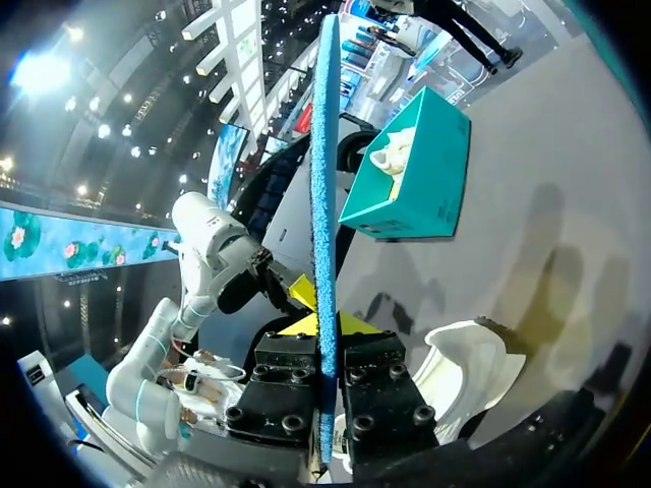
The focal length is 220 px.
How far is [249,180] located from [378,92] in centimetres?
488.8

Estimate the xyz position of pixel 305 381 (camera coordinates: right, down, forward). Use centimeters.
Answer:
(-0.9, 5.3, 6.4)

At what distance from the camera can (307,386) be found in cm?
6.3

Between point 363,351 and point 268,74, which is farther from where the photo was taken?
point 268,74

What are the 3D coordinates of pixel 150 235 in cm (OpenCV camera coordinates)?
(-527.5, 3.7, 468.1)

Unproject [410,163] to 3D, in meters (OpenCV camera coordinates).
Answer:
(0.134, -0.119, 0.329)

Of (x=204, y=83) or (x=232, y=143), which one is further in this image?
(x=232, y=143)

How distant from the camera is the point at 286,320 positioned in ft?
8.31

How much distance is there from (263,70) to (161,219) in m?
6.12

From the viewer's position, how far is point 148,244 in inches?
184.16

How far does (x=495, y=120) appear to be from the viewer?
0.968 feet

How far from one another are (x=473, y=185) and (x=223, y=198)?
646.9cm

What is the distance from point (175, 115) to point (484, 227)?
652.5 cm

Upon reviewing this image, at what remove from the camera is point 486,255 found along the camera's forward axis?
0.26 metres

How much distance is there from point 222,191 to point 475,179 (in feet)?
21.42

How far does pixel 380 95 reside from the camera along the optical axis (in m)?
5.04

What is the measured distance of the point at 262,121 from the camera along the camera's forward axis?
635.7 cm

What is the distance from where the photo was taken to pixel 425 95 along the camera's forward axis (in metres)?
0.35

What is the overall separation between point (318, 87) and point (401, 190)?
0.29 m

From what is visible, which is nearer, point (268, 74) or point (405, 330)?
point (405, 330)

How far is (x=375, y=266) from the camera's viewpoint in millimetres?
624

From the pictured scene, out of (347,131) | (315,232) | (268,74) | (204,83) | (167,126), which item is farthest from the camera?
(268,74)

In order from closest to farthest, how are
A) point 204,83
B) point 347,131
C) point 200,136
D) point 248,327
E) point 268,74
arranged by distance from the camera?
point 248,327 → point 347,131 → point 204,83 → point 200,136 → point 268,74
